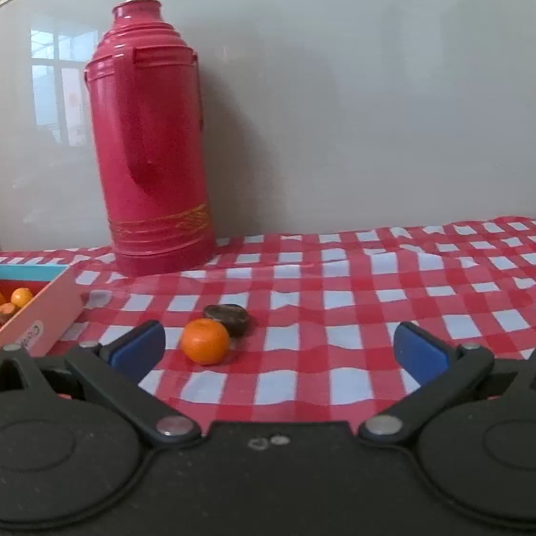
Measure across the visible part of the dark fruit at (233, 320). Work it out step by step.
Real span ≈ 4.0 cm
Opposite edges: (213, 304), (248, 332)
Apparent span = sqrt((248 - 213)^2 + (332 - 304)^2) = 45 px
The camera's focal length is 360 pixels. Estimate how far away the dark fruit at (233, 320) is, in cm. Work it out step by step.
Distance from the camera = focal length * real span / apparent span = 360 * 4.0 / 45 = 32.0 cm
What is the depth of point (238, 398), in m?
0.239
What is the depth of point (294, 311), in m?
0.343
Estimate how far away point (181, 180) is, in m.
0.420
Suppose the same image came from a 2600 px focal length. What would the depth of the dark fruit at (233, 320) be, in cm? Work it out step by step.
Distance from the camera = focal length * real span / apparent span = 2600 * 4.0 / 45 = 231.1 cm
